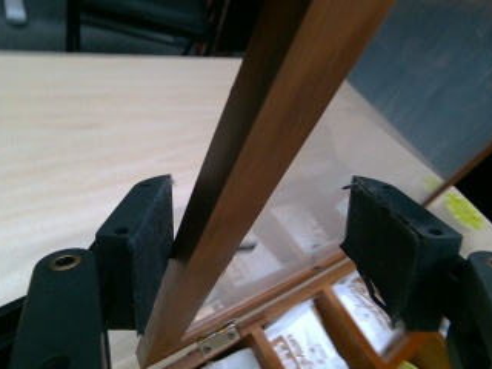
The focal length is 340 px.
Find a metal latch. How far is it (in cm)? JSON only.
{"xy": [219, 340], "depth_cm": 17.8}
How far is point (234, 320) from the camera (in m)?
0.19
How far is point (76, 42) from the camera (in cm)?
99.1
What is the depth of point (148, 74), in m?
0.39
